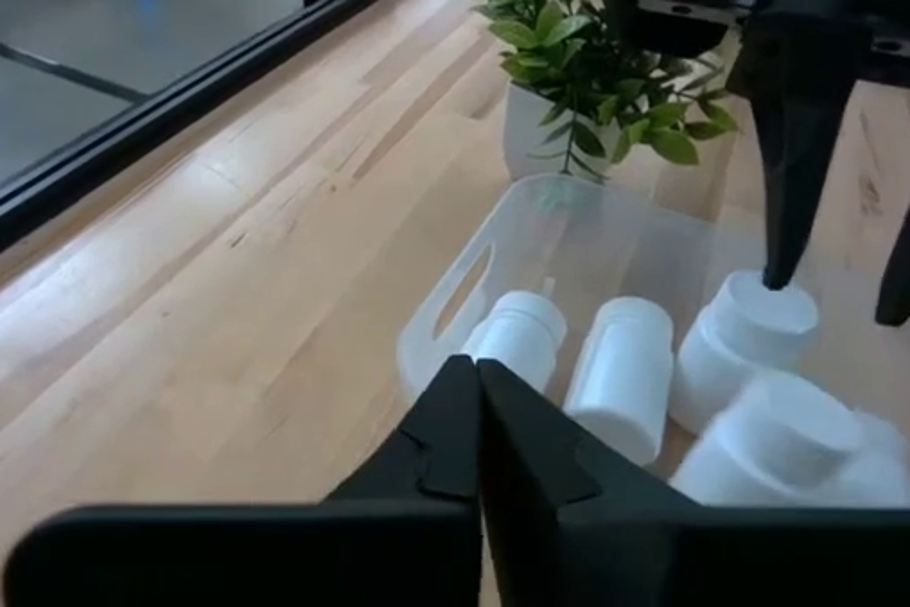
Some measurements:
By how much, and which way, is the white cap at [760, 318] off to the side of the gripper?
(A) right: 12 centimetres
(B) left: 12 centimetres
A
Would a 20 centimetres advance of the TCP along its approach vector fall short of the white cap at [760, 318]?
(A) Yes
(B) No
B
